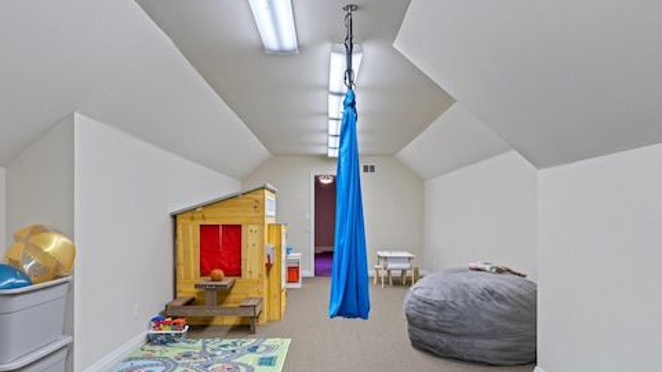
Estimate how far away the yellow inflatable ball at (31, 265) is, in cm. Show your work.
Edges: (11, 245), (55, 279)
True size ~ 36.4 cm
Apparent size = sqrt((55 - 11)**2 + (279 - 245)**2) = 56 px
Focal length ~ 410 px
Depth = focal length * true size / apparent size = 410 * 36.4 / 56 = 266.5 cm
